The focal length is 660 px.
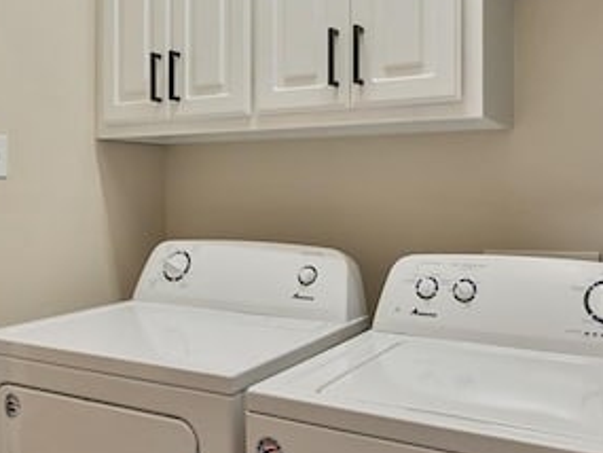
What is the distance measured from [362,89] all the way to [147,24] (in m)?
0.77

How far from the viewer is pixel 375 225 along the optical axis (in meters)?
2.08

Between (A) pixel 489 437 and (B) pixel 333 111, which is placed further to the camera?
(B) pixel 333 111

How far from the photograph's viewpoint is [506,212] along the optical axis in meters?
1.88

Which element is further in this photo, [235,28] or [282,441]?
[235,28]

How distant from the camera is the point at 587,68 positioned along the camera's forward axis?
1.74 meters

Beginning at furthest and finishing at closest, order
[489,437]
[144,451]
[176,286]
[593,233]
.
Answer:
1. [176,286]
2. [593,233]
3. [144,451]
4. [489,437]

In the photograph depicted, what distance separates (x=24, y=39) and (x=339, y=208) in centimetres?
106

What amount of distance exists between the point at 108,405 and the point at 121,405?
0.12 ft

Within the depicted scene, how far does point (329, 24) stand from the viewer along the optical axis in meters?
1.78

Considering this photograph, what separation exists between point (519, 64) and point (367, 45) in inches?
18.0

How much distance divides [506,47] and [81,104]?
130 cm

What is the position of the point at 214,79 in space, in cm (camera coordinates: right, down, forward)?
(-26, -44, 195)

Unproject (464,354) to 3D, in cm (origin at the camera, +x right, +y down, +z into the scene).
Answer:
(37, 29, 151)

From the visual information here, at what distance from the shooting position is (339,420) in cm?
114

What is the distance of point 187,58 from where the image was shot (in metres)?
2.00

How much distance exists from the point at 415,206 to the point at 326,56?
546mm

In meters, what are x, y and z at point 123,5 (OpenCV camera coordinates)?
(-0.57, -0.71, 2.08)

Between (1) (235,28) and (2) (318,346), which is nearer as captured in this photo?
(2) (318,346)

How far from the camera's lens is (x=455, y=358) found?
1479 millimetres

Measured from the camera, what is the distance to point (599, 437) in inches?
40.0

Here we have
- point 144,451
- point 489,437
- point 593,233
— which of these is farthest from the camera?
point 593,233

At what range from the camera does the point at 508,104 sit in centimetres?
181
